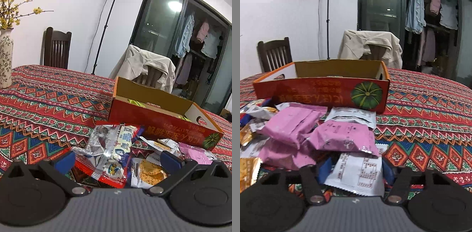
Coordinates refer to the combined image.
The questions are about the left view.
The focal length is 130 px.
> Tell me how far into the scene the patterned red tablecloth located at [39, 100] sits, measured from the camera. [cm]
30.7 cm
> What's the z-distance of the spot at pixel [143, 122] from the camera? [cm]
27.4 cm
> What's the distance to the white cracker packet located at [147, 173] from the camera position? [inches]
7.0 in
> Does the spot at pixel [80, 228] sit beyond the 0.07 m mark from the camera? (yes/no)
no
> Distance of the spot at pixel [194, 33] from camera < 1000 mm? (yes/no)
no
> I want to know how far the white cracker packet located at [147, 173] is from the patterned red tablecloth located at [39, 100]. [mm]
306 mm
